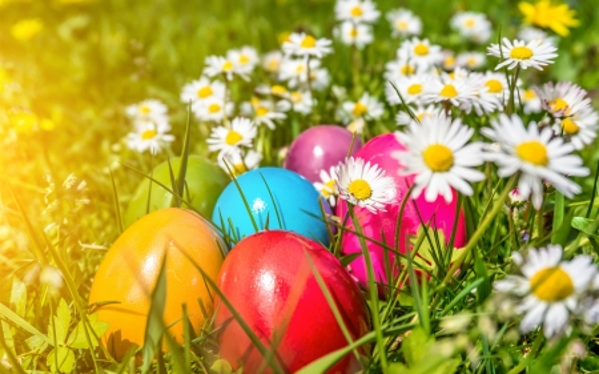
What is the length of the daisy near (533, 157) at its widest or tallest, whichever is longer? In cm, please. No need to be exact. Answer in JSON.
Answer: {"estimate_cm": 3}
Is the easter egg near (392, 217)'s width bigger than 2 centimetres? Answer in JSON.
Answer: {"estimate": true}
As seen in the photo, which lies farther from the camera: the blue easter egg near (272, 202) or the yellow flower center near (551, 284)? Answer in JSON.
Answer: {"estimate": "blue easter egg"}
